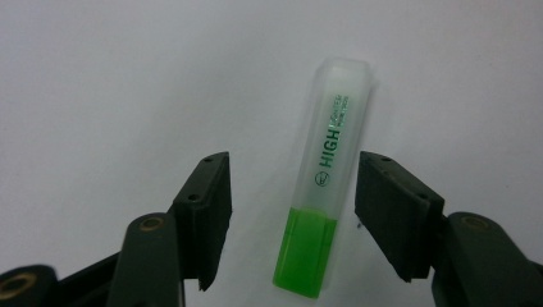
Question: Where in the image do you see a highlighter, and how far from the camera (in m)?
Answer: column 327, row 179, 0.140 meters

